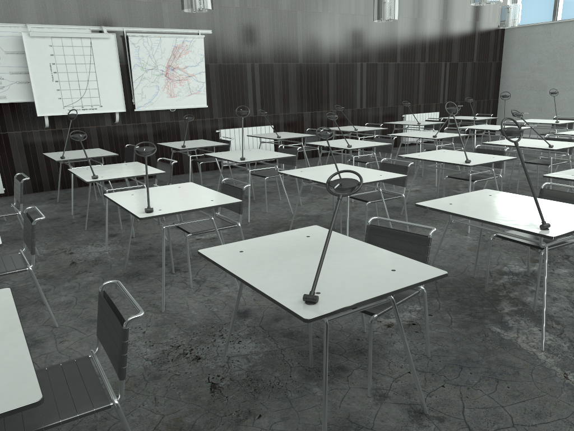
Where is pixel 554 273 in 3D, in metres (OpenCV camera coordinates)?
(1.96, 0.42, 3.65)

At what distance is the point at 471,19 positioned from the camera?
11.3m

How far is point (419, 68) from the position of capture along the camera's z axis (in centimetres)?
1073

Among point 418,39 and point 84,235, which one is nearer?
point 84,235

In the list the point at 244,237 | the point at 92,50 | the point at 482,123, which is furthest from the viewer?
the point at 482,123

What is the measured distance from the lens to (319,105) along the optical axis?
9.52 m

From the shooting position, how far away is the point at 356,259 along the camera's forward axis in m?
2.16

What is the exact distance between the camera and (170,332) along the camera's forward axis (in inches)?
116

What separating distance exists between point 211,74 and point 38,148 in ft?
9.52

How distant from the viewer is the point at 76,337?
2932mm

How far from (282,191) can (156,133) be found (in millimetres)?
2542

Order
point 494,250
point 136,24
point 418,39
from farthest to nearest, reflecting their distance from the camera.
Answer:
point 418,39
point 136,24
point 494,250

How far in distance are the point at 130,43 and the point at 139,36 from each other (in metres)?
0.17

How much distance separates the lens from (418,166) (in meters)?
5.13

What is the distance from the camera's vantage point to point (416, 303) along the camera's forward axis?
127 inches

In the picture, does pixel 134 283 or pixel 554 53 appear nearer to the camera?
pixel 134 283

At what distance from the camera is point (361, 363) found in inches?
101

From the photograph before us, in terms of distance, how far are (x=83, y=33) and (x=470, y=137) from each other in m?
9.02

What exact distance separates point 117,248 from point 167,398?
245 cm

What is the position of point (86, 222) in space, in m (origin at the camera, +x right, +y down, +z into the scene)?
(-2.06, 0.07, 5.12)

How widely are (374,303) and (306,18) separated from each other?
26.3ft

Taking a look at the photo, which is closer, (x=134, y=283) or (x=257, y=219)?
(x=134, y=283)

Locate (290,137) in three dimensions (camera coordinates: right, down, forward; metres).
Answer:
(0.05, -1.13, 7.21)
